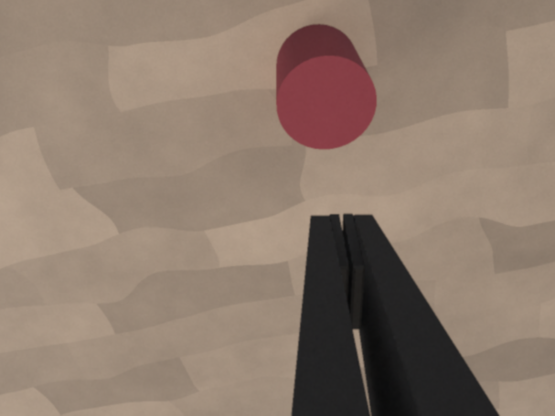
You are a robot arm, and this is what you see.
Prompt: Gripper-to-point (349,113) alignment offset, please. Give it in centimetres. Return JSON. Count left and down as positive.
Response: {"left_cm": -1.3, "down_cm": -0.1}

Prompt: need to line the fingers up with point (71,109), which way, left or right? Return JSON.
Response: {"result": "left"}

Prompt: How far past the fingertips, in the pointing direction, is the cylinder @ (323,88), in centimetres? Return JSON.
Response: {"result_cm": 8.5}

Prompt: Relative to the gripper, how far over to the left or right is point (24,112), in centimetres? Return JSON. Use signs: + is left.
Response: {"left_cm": 15.1}

